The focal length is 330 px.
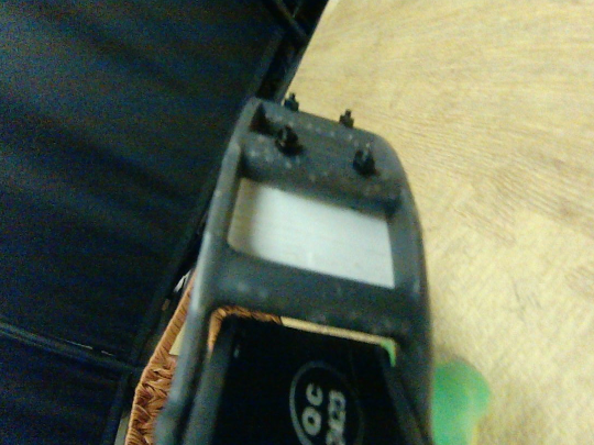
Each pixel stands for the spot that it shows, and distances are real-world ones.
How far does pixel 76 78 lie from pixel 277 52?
42.9 cm

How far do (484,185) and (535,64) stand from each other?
0.285ft

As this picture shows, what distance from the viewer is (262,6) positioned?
693 millimetres

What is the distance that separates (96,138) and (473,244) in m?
0.688

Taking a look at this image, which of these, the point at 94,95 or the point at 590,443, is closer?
the point at 590,443

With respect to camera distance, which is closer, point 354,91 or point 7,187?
point 354,91

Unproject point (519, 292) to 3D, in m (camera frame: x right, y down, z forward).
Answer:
(0.103, 0.033, 0.155)

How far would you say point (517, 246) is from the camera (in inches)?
6.45

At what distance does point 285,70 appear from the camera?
75.3cm

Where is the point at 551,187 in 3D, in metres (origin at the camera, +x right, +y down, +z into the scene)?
(0.126, -0.017, 0.162)

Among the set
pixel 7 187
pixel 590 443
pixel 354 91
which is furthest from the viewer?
pixel 7 187

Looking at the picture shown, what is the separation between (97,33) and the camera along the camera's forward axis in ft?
1.870

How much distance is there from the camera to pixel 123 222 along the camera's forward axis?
2.213 feet

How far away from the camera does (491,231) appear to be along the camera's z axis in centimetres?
17.8

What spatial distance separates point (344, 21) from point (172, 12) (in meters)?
0.357

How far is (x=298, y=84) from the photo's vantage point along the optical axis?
63.3 cm

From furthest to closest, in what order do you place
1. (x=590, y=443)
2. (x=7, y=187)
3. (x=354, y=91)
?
(x=7, y=187), (x=354, y=91), (x=590, y=443)

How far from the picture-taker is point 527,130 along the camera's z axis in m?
0.185

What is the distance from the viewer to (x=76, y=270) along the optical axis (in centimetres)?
65.0

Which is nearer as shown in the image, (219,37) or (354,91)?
(354,91)

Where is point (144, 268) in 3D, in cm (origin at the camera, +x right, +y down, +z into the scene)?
(-35.2, 10.9, 71.7)

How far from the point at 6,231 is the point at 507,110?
79.0 cm

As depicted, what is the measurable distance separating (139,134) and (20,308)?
1.360 feet
